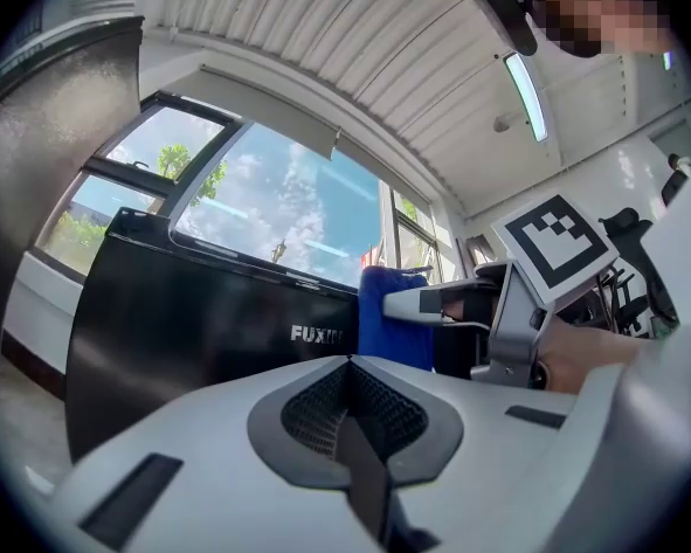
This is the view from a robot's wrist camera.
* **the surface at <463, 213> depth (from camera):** 2.94 m
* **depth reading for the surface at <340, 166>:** 1.71 m
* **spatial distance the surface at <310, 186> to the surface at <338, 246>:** 0.57 m
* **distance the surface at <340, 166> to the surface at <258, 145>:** 0.87 m
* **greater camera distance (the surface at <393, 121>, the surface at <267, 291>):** the surface at <393, 121>
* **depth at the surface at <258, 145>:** 1.16 m
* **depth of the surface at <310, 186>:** 1.38 m
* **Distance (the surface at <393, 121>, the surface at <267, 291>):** 2.68 m
